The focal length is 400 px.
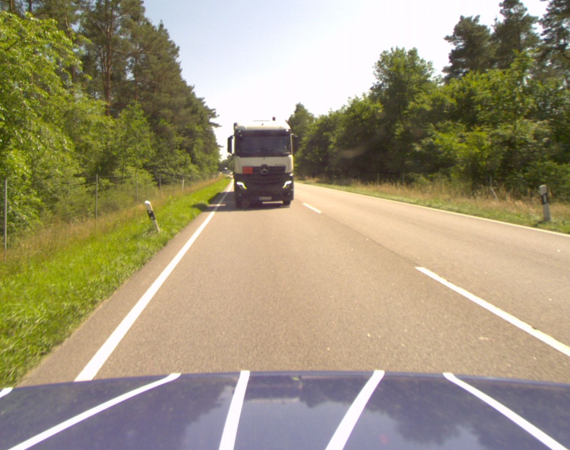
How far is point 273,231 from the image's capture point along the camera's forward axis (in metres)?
10.8

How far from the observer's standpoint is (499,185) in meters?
26.0

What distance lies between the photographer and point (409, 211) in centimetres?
1504

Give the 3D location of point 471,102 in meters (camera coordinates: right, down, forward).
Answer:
(15.13, -10.13, 33.16)

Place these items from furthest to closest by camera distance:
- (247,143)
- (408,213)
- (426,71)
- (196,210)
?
(426,71)
(247,143)
(196,210)
(408,213)

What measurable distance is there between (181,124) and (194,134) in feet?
9.29

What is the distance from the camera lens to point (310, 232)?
10525mm

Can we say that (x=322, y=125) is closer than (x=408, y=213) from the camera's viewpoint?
No

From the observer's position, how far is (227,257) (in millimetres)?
7770

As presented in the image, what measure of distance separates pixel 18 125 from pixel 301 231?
25.5 feet

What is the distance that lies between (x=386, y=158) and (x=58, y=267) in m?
43.9

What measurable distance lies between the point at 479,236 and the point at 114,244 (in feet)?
27.6

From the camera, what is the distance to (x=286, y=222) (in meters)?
12.6

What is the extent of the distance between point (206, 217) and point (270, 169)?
4252 mm

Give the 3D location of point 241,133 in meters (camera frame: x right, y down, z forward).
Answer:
(-1.83, -3.80, 15.93)

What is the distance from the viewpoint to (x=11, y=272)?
6.61m

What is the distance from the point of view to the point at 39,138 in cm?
936

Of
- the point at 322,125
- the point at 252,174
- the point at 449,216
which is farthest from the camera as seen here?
the point at 322,125

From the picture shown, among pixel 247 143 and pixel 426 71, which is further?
pixel 426 71

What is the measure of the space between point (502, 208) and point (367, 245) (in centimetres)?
875

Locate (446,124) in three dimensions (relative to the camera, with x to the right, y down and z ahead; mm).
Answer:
(12125, -7768, 30707)

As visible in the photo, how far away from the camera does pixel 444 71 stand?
48786 mm

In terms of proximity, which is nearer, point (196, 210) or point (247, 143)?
point (196, 210)
